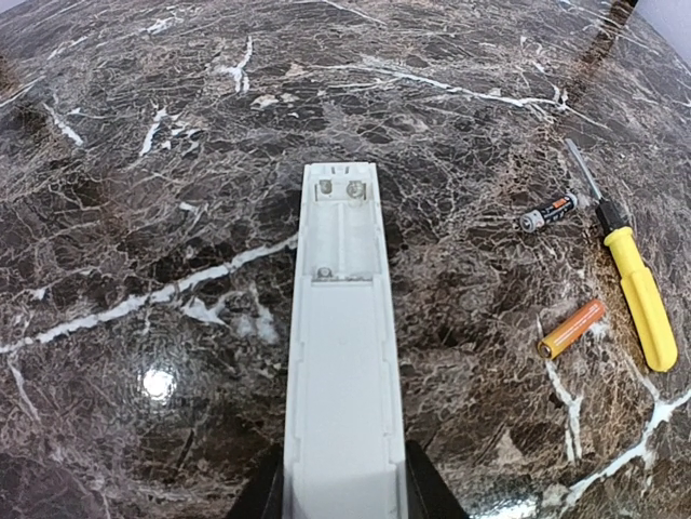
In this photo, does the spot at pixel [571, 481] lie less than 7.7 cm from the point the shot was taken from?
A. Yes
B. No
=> B.
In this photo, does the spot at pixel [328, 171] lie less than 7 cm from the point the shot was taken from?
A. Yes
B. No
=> B.
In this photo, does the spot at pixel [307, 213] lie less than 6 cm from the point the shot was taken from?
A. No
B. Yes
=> A.
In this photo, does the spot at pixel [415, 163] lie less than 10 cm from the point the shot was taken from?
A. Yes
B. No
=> B.
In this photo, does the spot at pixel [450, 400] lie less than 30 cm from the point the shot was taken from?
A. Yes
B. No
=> A.
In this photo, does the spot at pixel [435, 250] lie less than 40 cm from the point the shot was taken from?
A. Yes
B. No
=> A.
